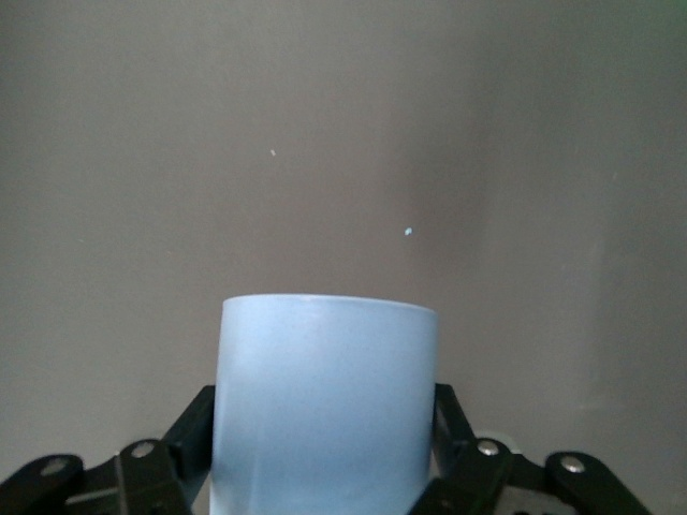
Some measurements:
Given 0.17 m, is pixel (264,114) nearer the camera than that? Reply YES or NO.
NO
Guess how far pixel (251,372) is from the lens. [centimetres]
11.4
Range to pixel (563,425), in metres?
0.435
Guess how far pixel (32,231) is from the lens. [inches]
16.1
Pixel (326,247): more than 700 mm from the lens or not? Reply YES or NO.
NO
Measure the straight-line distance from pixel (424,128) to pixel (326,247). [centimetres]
15.6
